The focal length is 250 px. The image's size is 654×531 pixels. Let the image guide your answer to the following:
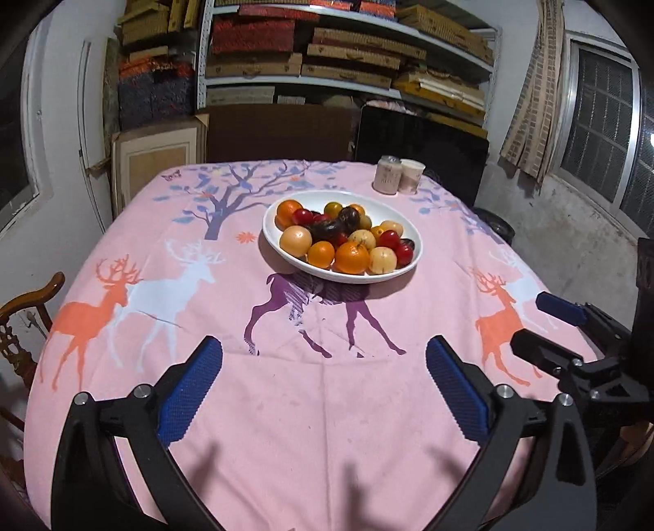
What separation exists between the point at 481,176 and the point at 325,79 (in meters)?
1.288

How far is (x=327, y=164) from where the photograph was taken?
710mm

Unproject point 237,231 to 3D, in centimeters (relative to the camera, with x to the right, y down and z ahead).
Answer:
(-14.4, -6.3, 40.1)

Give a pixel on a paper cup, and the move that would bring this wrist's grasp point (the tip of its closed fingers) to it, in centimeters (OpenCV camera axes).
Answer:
[410,176], offset (22.9, -27.7, 46.6)

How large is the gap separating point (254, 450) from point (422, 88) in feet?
5.595

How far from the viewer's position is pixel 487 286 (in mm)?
368

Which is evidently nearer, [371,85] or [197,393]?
[197,393]

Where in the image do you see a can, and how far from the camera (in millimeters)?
(386, 175), 580 millimeters

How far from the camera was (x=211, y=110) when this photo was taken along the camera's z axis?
3.582ft

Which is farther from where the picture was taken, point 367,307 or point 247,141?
point 247,141

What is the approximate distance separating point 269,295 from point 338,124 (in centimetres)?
131.3

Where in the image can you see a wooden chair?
[35,295]

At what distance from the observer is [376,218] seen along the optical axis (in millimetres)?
469

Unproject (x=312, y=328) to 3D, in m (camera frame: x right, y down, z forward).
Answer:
(-0.012, 0.066, 0.276)

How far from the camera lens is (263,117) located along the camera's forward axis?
3.889 feet

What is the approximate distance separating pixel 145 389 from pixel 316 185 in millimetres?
581

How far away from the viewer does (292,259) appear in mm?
308

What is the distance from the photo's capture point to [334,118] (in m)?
1.256

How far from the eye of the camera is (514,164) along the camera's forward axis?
1.156 meters

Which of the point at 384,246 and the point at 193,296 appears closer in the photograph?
the point at 193,296

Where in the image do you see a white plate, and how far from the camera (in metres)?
(285, 251), 0.326 metres
